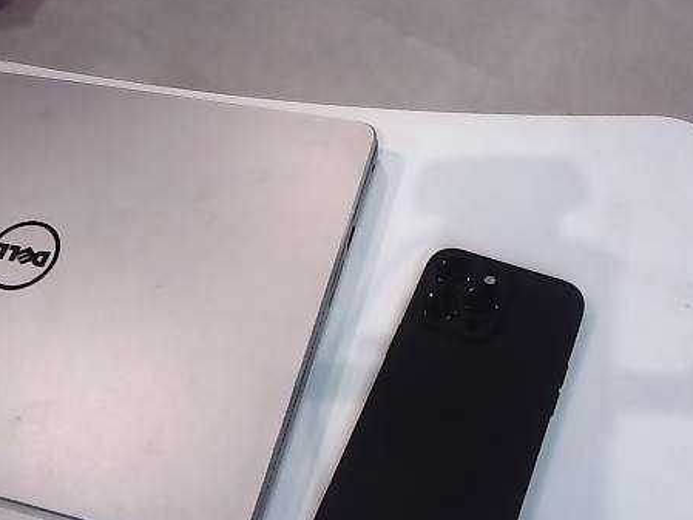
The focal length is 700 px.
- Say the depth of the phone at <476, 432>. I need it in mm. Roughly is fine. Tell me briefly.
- It's about 304 mm away.
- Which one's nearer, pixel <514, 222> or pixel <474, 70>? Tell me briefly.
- pixel <514, 222>
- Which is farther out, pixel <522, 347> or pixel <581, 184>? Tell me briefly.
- It's pixel <581, 184>.
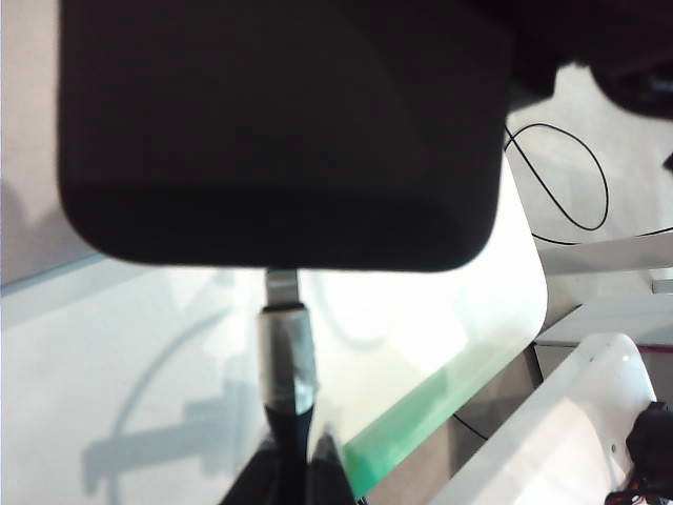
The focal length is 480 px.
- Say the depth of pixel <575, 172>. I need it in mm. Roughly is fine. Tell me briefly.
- It's about 1794 mm away.
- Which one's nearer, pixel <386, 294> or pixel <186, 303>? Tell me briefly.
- pixel <186, 303>
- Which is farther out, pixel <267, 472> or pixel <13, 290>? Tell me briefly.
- It's pixel <13, 290>.
